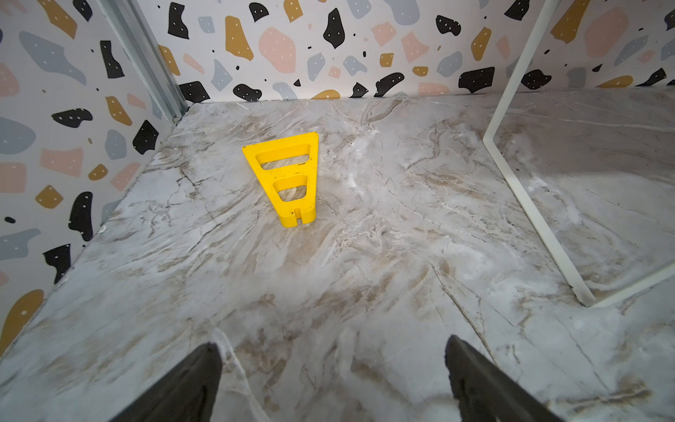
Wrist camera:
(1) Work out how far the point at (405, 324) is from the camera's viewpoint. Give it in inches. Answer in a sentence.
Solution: Measured from the camera, the point at (405, 324) is 6.8 in away.
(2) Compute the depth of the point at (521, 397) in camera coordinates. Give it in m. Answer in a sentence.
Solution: Along the camera's viewing axis, the point at (521, 397) is 0.063 m out.
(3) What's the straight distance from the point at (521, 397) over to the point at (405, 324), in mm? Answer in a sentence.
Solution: The vector from the point at (521, 397) to the point at (405, 324) has a length of 112 mm.
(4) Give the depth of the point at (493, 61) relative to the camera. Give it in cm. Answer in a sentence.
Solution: The range from the camera to the point at (493, 61) is 38.2 cm.
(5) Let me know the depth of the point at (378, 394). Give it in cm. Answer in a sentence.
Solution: Relative to the camera, the point at (378, 394) sits at a depth of 14.8 cm.
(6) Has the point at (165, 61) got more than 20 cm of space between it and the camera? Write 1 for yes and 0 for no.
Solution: 1
